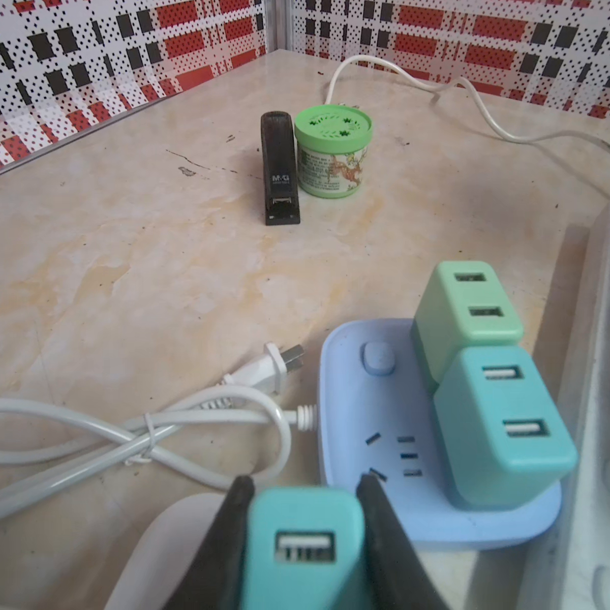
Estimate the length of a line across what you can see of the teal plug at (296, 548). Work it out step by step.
Actual size ~ 2.4 cm
Edge pixels: (246, 548), (363, 548)
Size in pixels = 363 - 246 = 117 px
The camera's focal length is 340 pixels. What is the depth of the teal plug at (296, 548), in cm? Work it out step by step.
Distance = focal length * actual size / size in pixels = 340 * 2.4 / 117 = 7.0 cm
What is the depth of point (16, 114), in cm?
38.6
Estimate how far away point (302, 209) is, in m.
0.303
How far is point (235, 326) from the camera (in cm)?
22.2
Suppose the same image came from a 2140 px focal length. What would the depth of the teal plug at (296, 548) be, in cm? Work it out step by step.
Distance = focal length * actual size / size in pixels = 2140 * 2.4 / 117 = 43.9 cm
